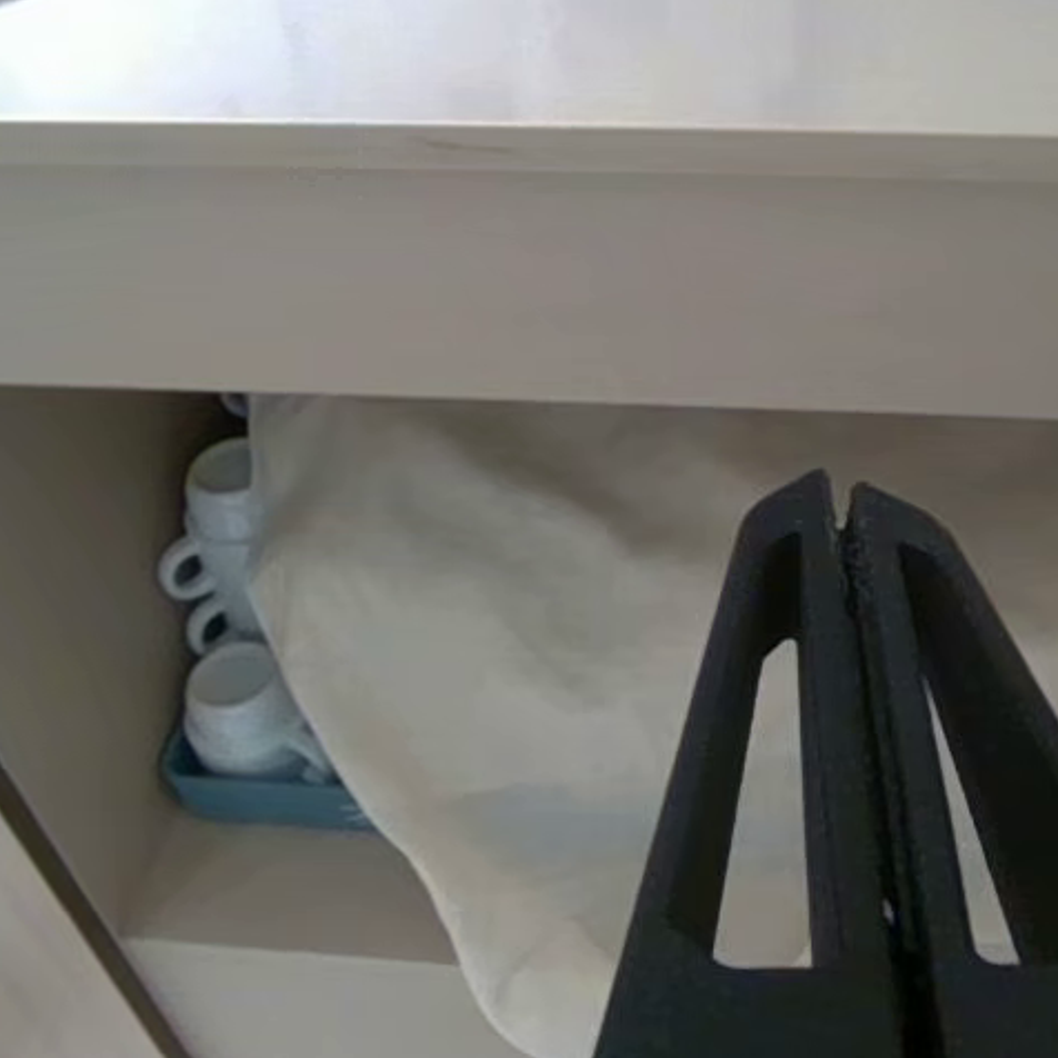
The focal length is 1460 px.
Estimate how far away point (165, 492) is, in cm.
83.3
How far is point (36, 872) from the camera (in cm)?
72.7
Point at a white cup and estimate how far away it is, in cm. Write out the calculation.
Pixel: (243, 721)
Edge pixels: (208, 655), (270, 776)
Apparent size = sqrt((270 - 208)**2 + (776 - 655)**2) = 136 px
Real size ~ 7.7 cm
Distance = focal length * real size / apparent size = 1460 * 7.7 / 136 = 82.7 cm
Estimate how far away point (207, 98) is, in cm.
43.5
